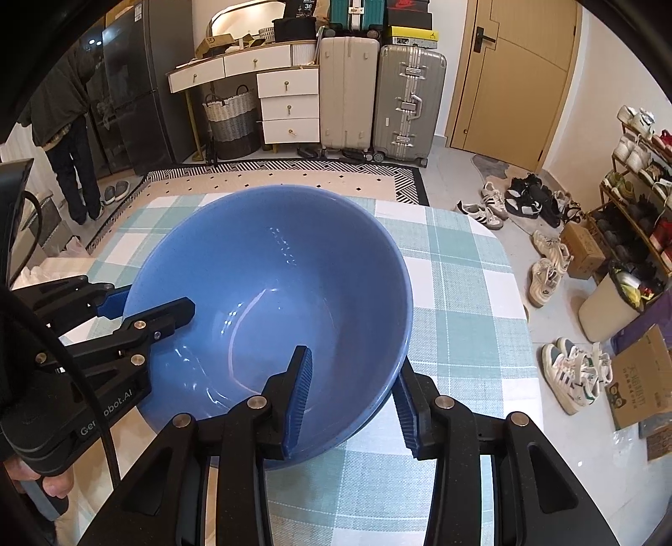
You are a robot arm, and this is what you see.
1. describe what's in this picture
Black grippers hold a blue bowl over a checked cloth, with suitcases, a dresser, a door and lots of shoes in the room behind.
2. Roughly how much farther back than the large blue bowl @ (269,261) is the surface at (349,118)? Use centimeters.
113.5 cm
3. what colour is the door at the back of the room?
The door is light brown.
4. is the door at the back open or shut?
It's shut.
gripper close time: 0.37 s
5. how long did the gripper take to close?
0.37 s
